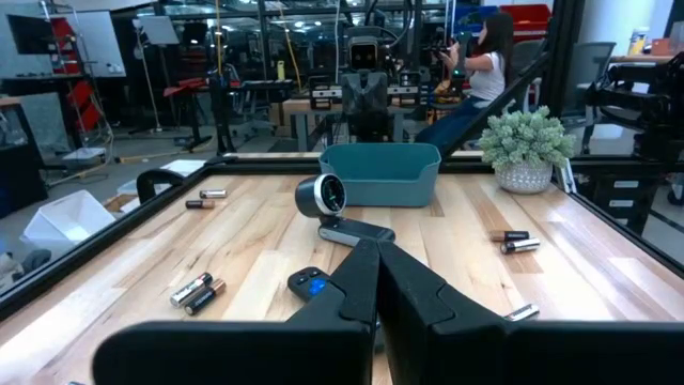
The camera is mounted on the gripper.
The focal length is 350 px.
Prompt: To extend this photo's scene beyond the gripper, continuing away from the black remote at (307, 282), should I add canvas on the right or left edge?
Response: right

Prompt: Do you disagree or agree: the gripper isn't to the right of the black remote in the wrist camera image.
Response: disagree

